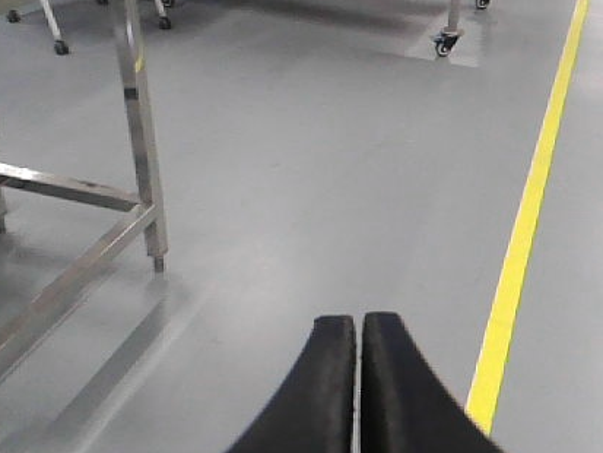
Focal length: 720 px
From the camera, how far is the point at (107,183)? [feet] Round it.
7
Is the point at (270,227) more remote from the camera than the point at (378,29)?
No
In terms of distance to the camera, which is greater: the point at (365,54) or the point at (593,265)?
point at (365,54)
Which one is more in the foreground, the point at (587,389) or the point at (540,15)?
point at (587,389)
distance from the point at (270,227) to the point at (593,265)? [feet] Round it.
3
